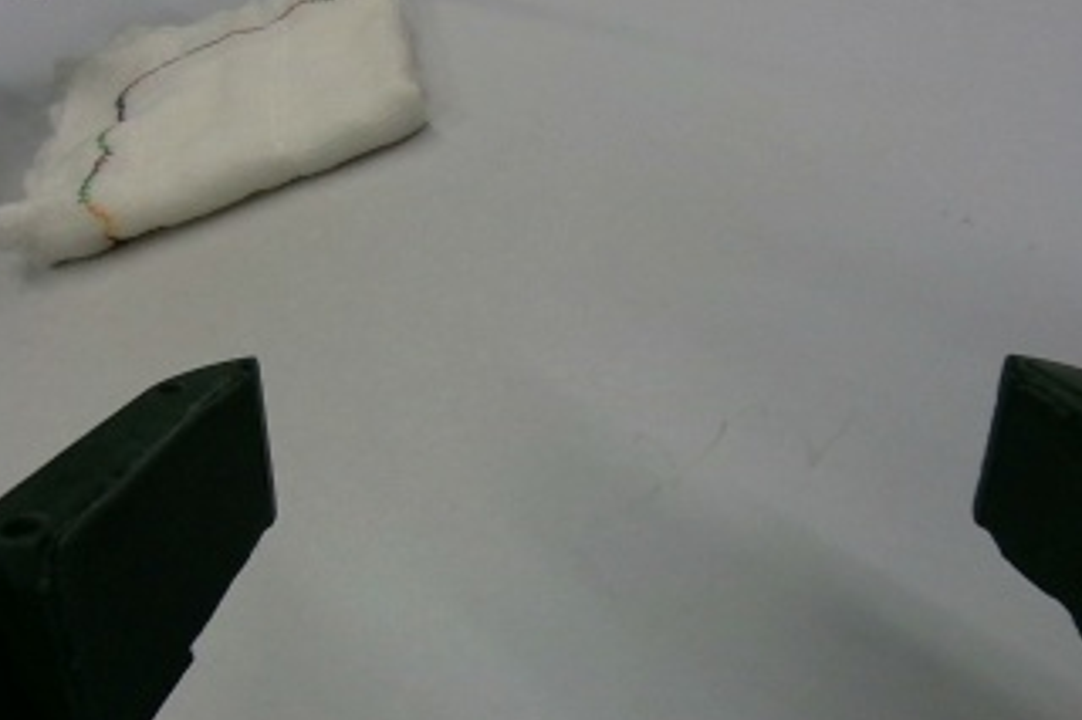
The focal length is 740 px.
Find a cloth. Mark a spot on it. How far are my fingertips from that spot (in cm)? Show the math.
Where the fingertips would meet: pixel (611, 373), depth ≈ 11.2 cm
Cloth: pixel (218, 106), depth ≈ 24.9 cm
Forward = object depth - fingertip depth = 24.9 - 11.2 = 13.7 cm
Right of the fingertips ≈ -12.3 cm
Down from the fingertips ≈ -8.3 cm
Distance = sqrt(forward^2 + right^2 + down^2) = sqrt(13.7^2 + (-12.3)^2 + (-8.3)^2) = 20.2 cm
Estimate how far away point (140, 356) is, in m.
0.202
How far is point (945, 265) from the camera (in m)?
0.165
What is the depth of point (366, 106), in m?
0.239
